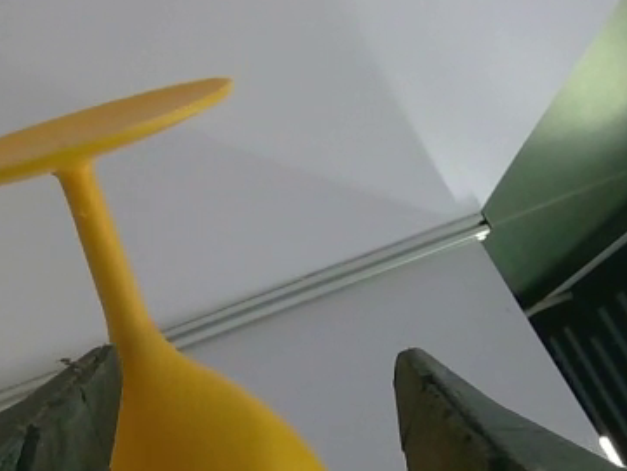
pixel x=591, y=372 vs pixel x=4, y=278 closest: pixel x=4, y=278
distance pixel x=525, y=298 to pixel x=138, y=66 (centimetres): 248.7
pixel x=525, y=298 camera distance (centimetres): 273.8
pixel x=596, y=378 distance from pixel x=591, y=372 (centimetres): 3.2
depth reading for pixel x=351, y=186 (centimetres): 79.0
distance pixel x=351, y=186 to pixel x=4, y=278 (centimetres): 38.9
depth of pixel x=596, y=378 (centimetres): 294.4
